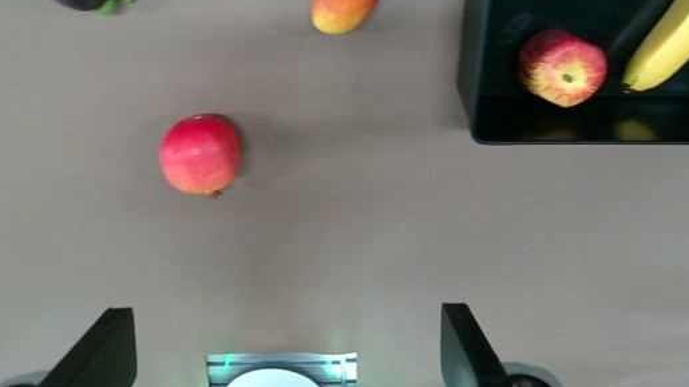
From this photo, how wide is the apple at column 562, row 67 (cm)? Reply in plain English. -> The apple at column 562, row 67 is approximately 7.6cm in width.
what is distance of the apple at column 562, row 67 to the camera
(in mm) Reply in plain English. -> The distance between the lens and the apple at column 562, row 67 is 456mm.
